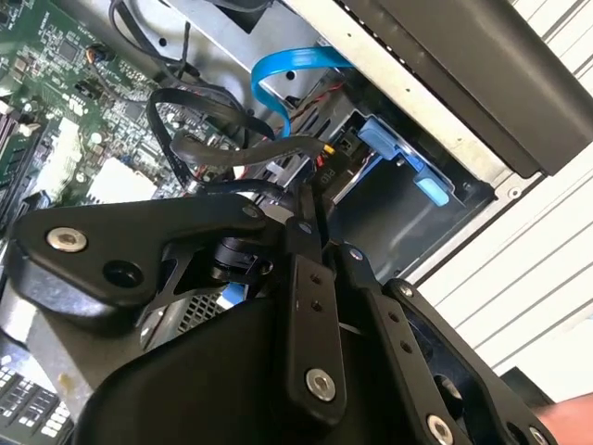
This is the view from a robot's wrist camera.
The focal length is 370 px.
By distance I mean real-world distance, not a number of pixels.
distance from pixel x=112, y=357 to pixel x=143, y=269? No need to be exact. roughly 2 cm
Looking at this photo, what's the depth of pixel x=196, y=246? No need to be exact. roughly 10 cm
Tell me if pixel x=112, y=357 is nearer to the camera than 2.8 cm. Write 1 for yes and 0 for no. 0
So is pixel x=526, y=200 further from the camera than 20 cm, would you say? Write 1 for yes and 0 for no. 1
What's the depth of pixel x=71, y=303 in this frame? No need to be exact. roughly 7 cm
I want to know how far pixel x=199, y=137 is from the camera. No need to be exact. roughly 29 cm
